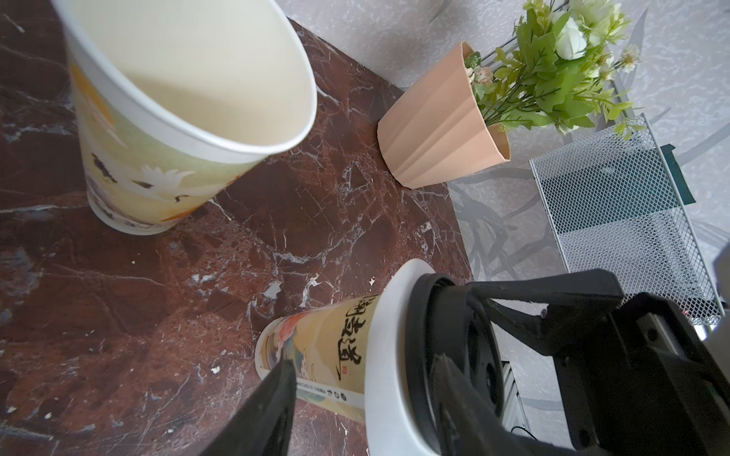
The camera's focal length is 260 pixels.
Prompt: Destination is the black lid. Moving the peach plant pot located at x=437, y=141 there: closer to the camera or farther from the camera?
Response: Closer

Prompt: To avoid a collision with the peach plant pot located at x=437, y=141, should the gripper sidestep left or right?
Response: Left

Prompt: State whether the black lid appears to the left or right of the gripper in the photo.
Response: Right

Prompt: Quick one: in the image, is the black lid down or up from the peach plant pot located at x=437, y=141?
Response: Down

